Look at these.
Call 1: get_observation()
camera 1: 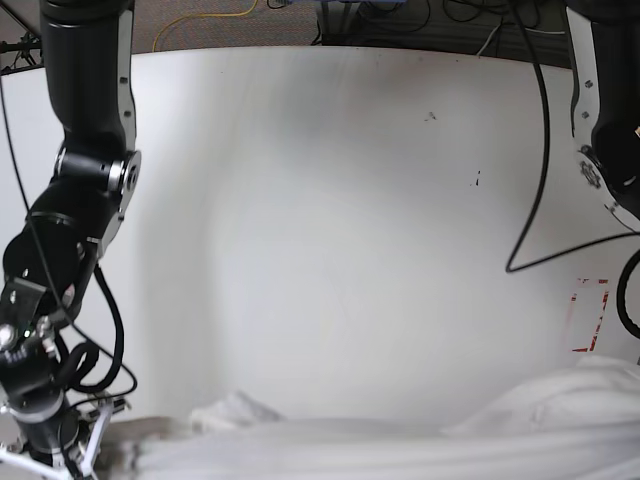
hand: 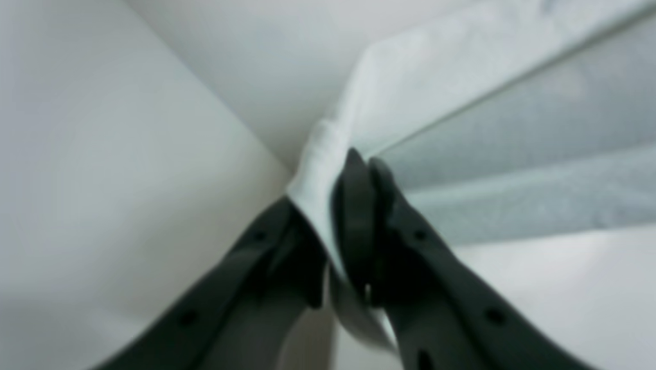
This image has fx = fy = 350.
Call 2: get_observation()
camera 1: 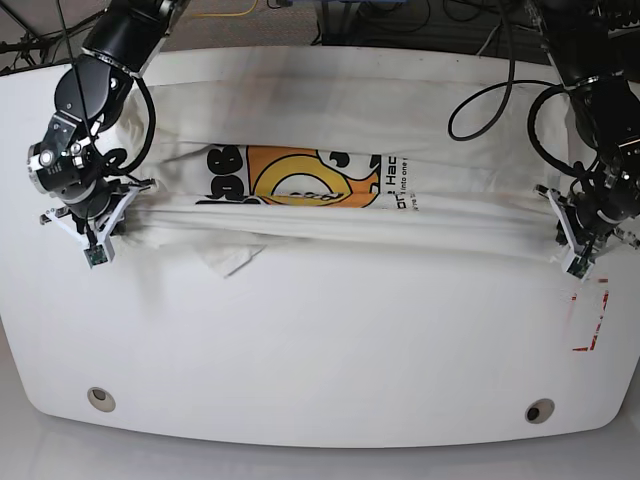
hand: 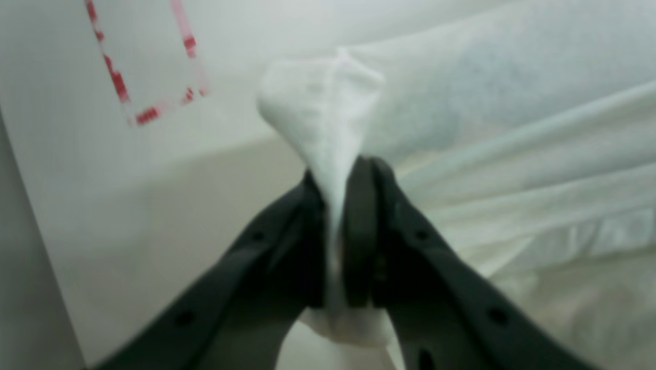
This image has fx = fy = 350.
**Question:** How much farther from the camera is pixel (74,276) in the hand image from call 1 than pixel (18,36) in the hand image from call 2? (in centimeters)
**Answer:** 9.3cm

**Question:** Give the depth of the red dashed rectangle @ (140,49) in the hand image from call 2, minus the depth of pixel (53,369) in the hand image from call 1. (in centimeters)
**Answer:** -11.0cm

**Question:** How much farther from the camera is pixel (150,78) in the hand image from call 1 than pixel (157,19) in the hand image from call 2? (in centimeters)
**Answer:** 29.2cm

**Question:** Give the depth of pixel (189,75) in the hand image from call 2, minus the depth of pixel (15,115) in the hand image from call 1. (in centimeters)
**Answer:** -14.9cm

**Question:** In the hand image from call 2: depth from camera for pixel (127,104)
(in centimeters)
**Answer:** 29.2cm

